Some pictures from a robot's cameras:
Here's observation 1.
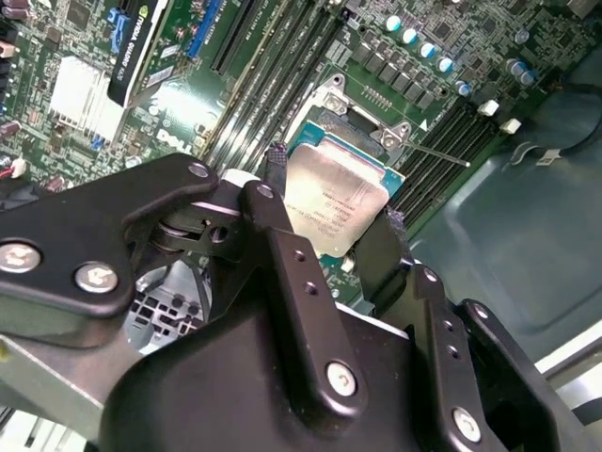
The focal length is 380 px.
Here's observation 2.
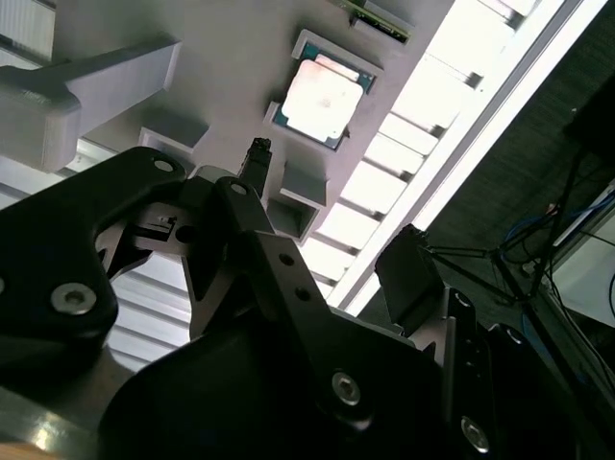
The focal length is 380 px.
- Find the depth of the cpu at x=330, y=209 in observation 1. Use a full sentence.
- The z-distance from the camera to the cpu at x=330, y=209 in observation 1 is 0.148 meters.
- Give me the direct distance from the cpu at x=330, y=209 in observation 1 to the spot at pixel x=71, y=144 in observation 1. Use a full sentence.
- distance from the cpu at x=330, y=209 in observation 1 to the spot at pixel x=71, y=144 in observation 1 is roughly 0.221 meters
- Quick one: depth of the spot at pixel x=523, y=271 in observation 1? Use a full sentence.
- The depth at the spot at pixel x=523, y=271 in observation 1 is 0.195 meters.
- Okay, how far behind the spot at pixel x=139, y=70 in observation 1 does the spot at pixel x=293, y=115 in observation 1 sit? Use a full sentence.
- Seen from the camera, the spot at pixel x=293, y=115 in observation 1 lies further off than the spot at pixel x=139, y=70 in observation 1 by about 0.075 meters.
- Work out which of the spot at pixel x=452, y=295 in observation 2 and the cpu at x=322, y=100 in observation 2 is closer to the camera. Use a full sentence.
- Between the spot at pixel x=452, y=295 in observation 2 and the cpu at x=322, y=100 in observation 2, the lens is nearest to the spot at pixel x=452, y=295 in observation 2.
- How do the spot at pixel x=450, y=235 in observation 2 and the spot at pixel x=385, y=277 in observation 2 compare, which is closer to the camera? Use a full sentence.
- The spot at pixel x=450, y=235 in observation 2 and the spot at pixel x=385, y=277 in observation 2 differ in depth, and the closer of them is the spot at pixel x=385, y=277 in observation 2.
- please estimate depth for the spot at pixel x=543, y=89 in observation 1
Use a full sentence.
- The spot at pixel x=543, y=89 in observation 1 lies at roughly 0.236 meters from the camera.
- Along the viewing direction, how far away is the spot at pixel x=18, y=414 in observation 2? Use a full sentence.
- The distance between the lens and the spot at pixel x=18, y=414 in observation 2 is 0.051 meters.
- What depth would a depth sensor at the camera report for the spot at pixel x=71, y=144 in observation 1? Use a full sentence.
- The depth of the spot at pixel x=71, y=144 in observation 1 is 0.268 meters.
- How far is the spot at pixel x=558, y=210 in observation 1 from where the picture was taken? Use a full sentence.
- From where the picture was taken, the spot at pixel x=558, y=210 in observation 1 is about 0.195 meters away.
